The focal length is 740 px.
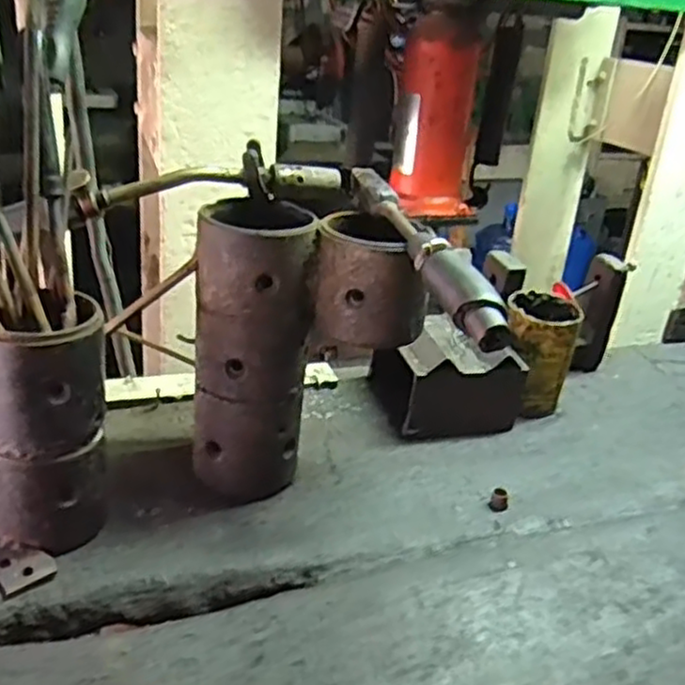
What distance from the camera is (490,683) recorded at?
1.599 feet

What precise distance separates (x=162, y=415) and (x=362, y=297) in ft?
0.919

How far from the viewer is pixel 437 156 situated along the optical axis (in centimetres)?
102.4

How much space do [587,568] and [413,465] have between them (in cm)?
17.3

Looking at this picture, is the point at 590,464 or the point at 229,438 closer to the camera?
the point at 229,438

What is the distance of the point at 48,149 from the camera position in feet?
1.628

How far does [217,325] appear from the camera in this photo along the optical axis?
557mm

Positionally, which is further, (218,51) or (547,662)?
(218,51)

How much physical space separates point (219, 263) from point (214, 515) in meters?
0.211

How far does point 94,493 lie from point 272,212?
0.827 ft

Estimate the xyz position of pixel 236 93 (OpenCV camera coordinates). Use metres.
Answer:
(-0.112, -0.263, 0.784)

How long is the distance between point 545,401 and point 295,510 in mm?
310

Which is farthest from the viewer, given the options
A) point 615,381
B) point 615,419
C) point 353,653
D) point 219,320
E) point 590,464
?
point 615,381

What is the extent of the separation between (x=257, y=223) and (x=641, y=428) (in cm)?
47.7

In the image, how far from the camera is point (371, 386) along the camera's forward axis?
790 mm

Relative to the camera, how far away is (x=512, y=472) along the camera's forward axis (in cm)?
68.7

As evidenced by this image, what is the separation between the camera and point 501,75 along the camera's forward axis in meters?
1.051

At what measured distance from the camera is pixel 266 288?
0.540 meters

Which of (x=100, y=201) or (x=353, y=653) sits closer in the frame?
(x=353, y=653)

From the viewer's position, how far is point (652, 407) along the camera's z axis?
0.835 meters

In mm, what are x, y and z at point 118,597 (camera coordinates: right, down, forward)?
(-159, 181, 527)

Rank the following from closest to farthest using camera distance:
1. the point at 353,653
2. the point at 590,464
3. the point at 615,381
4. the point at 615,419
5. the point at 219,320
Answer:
the point at 353,653 → the point at 219,320 → the point at 590,464 → the point at 615,419 → the point at 615,381

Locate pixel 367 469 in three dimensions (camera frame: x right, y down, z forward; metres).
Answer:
(0.023, 0.115, 0.670)
